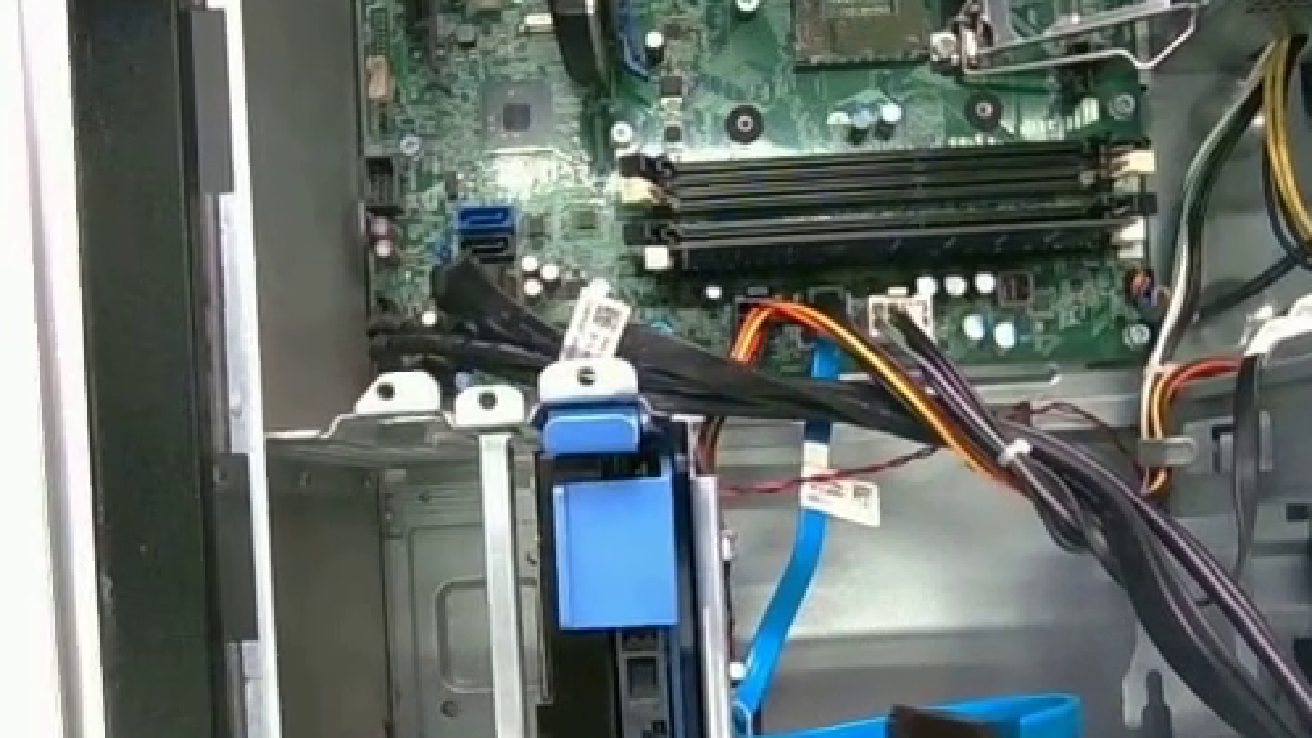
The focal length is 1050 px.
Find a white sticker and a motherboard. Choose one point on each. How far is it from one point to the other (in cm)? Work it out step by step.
White sticker: pixel (599, 320), depth: about 25.6 cm
Motherboard: pixel (681, 75), depth: about 33.0 cm
Gap across the image: about 9.2 cm
Depth gap = 33.0 - 25.6 = 7.4 cm
Distance = sqrt(gap across the image^2 + depth gap^2) = sqrt(9.2^2 + 7.4^2) = 11.8 cm
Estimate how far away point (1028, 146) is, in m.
0.322
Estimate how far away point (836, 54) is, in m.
0.328
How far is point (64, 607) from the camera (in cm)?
34.8
